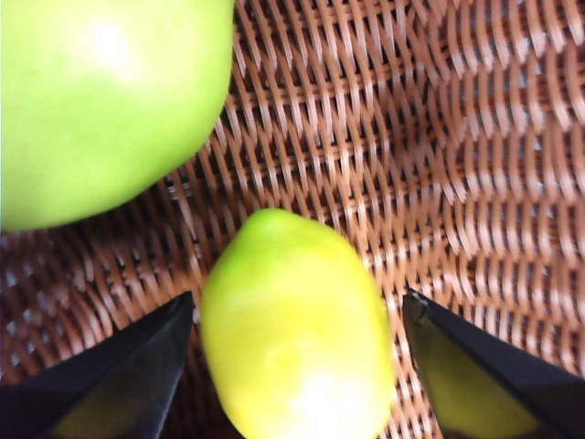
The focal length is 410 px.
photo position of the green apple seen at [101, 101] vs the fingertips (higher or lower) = higher
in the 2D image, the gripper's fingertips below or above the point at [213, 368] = above
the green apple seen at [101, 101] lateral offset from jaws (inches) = left 1.4
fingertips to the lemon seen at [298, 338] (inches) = 0.9
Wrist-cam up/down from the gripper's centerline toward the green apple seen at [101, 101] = up
